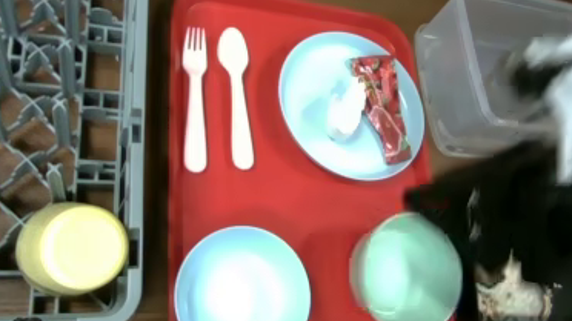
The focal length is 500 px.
**Could you tell me the width of the yellow cup?**
7.3 cm

**What's the length of the vector from the white scrap at (x=339, y=112) to the red-and-white wrapper at (x=386, y=108)?**
6.4 cm

**Let me know the depth of the plate.**
57.2 cm

